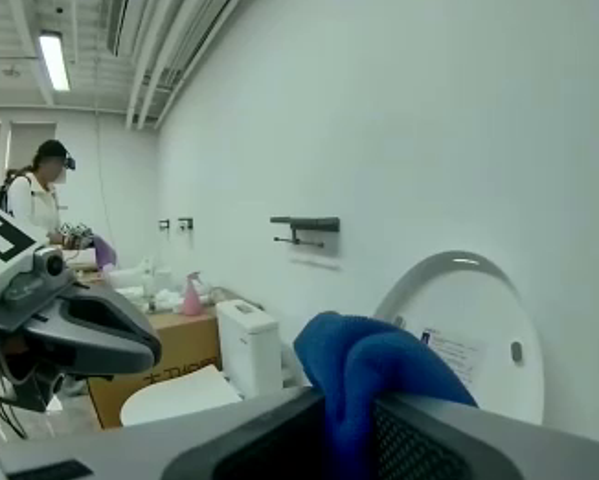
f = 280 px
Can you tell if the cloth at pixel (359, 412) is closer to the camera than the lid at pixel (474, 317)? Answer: yes
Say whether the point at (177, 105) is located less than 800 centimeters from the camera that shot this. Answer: yes
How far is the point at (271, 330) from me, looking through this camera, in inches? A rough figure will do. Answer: 38 inches
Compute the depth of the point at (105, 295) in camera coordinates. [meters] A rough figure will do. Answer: 0.23 meters
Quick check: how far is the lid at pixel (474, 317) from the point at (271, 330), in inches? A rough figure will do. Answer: 27 inches
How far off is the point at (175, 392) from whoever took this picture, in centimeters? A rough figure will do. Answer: 101 centimeters
